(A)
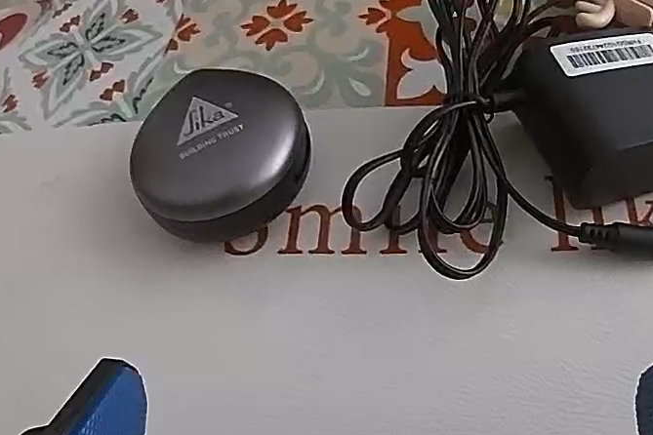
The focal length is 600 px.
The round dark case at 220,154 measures two inches across.
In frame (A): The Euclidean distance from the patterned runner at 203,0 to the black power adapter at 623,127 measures eight inches.
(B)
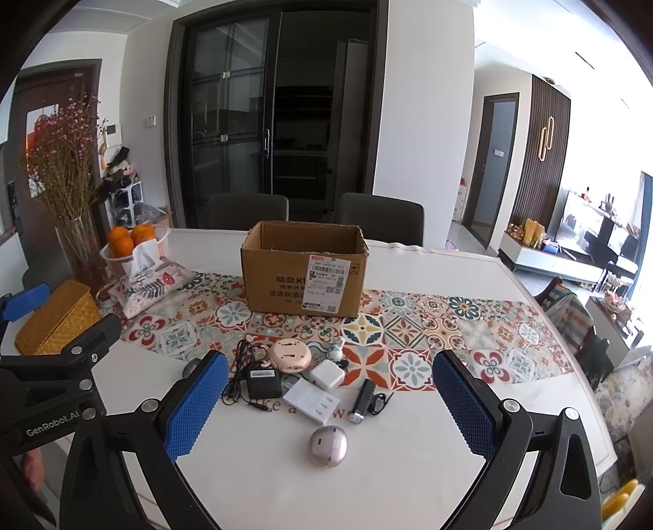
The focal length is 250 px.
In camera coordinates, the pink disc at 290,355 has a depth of sixteen inches.
